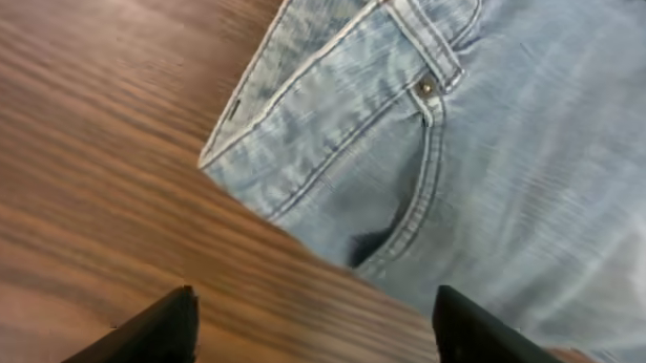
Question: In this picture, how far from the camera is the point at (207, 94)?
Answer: approx. 16.7 cm

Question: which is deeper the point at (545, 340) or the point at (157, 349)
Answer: the point at (545, 340)

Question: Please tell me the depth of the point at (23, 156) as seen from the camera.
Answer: approx. 15.9 cm

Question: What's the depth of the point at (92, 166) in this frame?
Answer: approx. 16.5 cm

